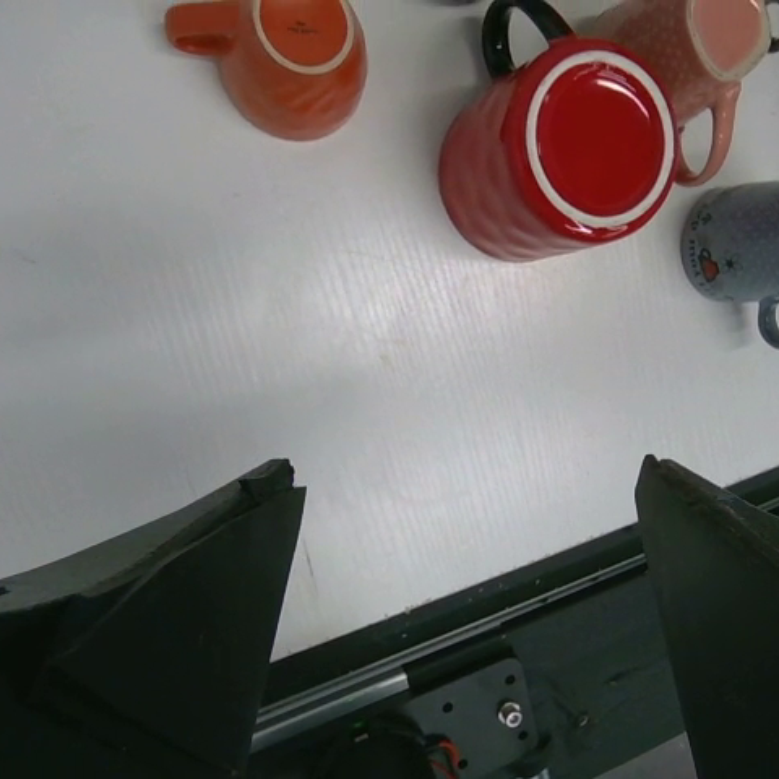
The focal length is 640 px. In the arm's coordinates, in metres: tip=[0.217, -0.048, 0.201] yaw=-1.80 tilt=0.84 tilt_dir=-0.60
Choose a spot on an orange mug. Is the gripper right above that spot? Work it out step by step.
Orange mug: at (294, 55)
Where the gripper would land: (336, 392)
Error right in the picture ≈ -0.023 m
Error up in the picture ≈ 0.136 m
Picture right, in the arm's axes = (cos(yaw), sin(yaw)) = (cos(-1.80), sin(-1.80)) = (-0.227, -0.974)
Picture up, in the arm's axes = (-sin(yaw), cos(yaw)) = (0.974, -0.227)
Move = error right · picture right + error up · picture up = -0.023 · (-0.227, -0.974) + 0.136 · (0.974, -0.227) = (0.138, -0.008) m
New position = tip + move = (0.217, -0.048) + (0.138, -0.008) = (0.355, -0.056) m
Length of the move = √(0.138² + (-0.008)²) = 0.138 m
Lined up (within 0.02 m)? 0.138 ≥ 0.02, so no
